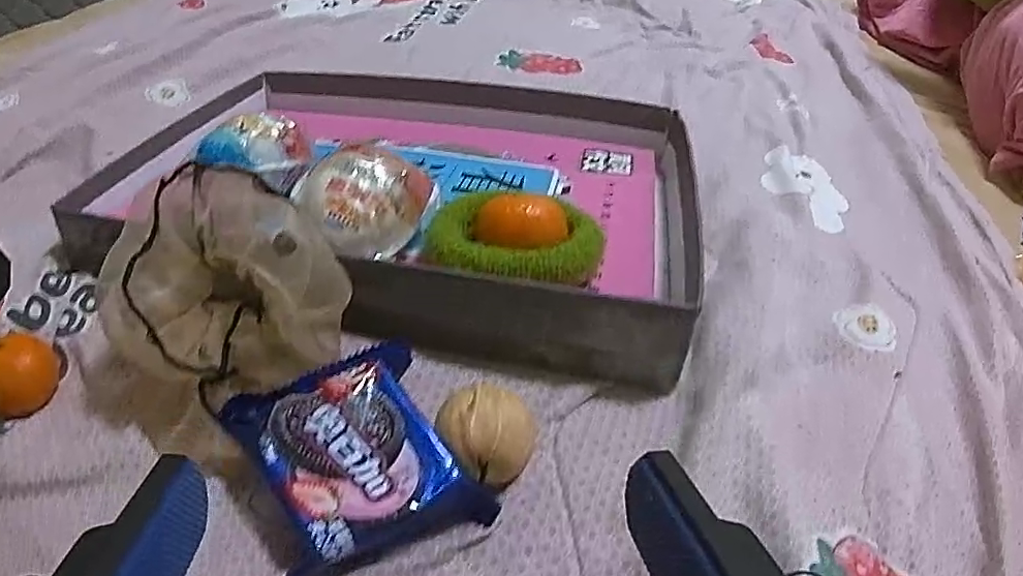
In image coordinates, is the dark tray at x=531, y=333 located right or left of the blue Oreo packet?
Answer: Right.
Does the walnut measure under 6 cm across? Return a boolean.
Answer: True
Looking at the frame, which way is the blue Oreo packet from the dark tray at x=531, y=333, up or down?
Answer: Down.
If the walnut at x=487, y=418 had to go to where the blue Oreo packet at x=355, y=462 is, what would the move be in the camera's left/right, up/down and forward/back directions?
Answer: 4.0 cm to the left, 1.2 cm down and 0.8 cm back.
